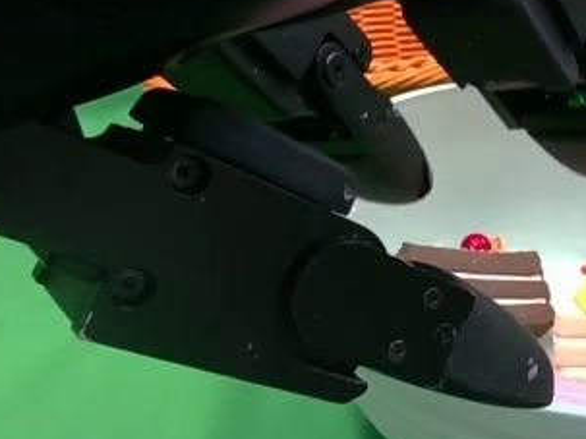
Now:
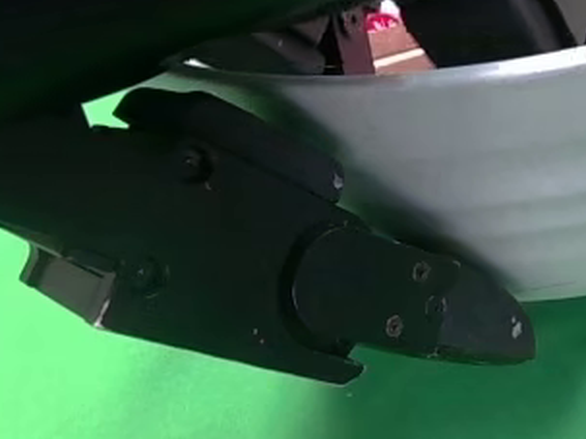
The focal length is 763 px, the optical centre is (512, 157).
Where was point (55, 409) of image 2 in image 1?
out of view
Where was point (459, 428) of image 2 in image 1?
out of view
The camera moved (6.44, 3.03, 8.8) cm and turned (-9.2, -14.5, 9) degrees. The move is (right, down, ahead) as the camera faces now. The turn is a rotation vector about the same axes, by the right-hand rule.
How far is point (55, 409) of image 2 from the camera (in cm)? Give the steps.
Match in image 1: out of view, so can't triangulate
Depth ~ 18.9 cm
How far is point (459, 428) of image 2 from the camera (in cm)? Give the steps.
Match in image 1: out of view, so can't triangulate
Depth ~ 16.7 cm
